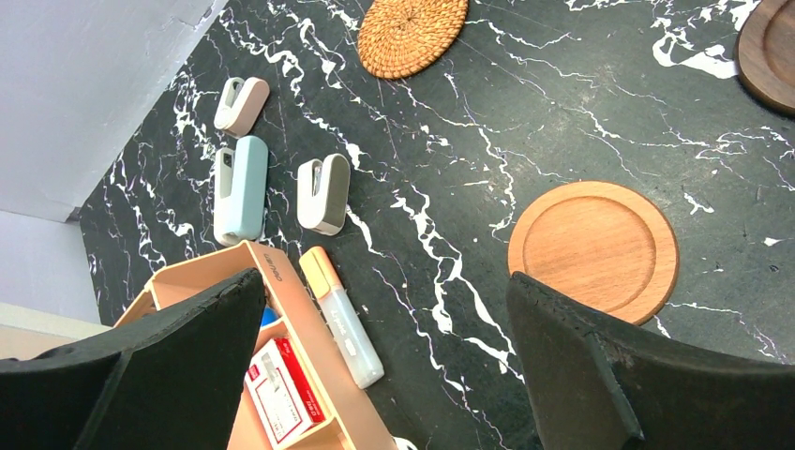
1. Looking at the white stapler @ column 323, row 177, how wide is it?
It's about 41 millimetres across.
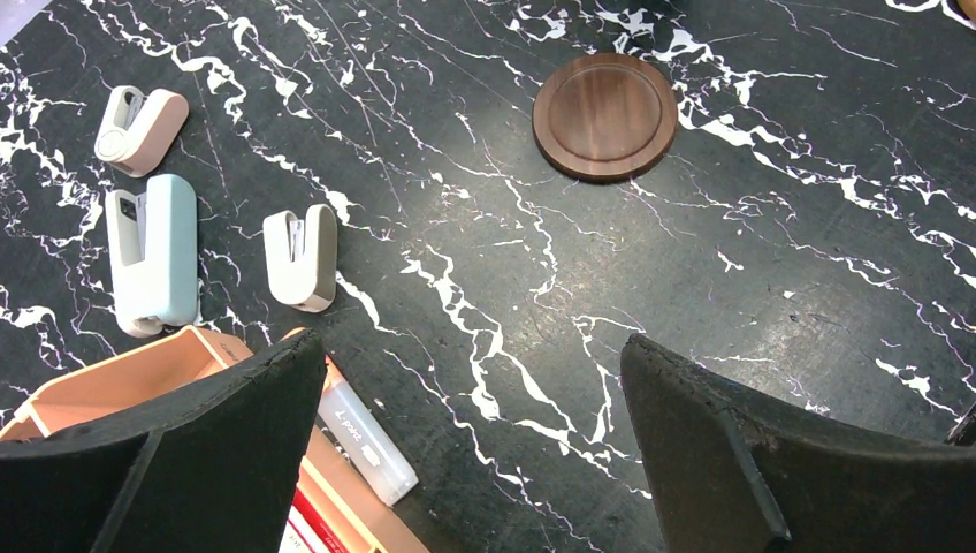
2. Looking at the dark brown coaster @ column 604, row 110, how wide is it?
It's about 88 millimetres across.
